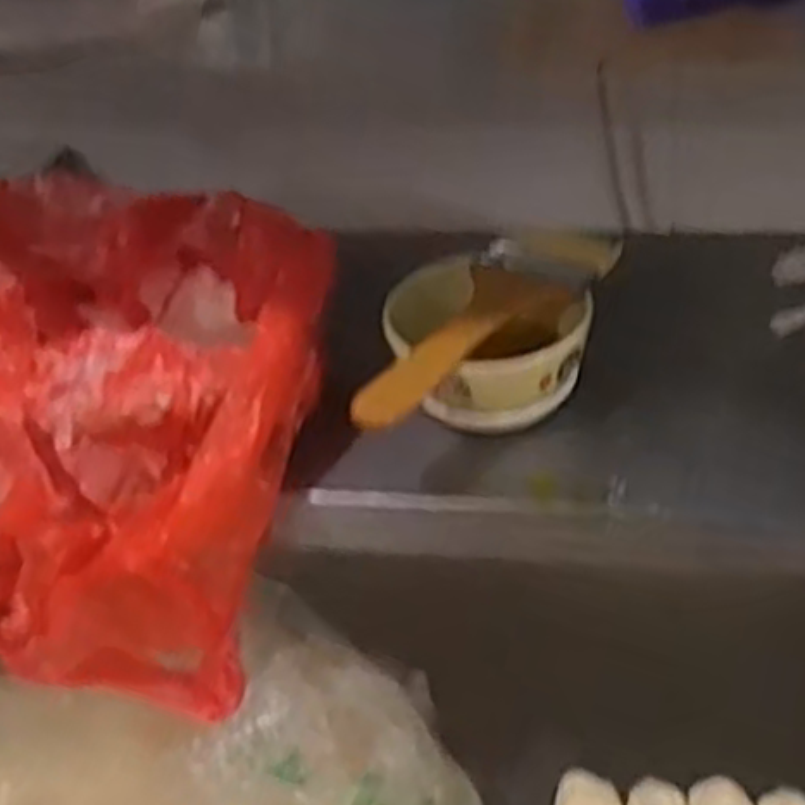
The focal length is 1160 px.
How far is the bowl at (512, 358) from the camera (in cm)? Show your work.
Edge pixels: (381, 325), (591, 325)
True span ≈ 11.6 cm
Span in pixels = 591 - 381 = 210 px
Depth = focal length * true span / span in pixels = 1160 * 11.6 / 210 = 64.1 cm
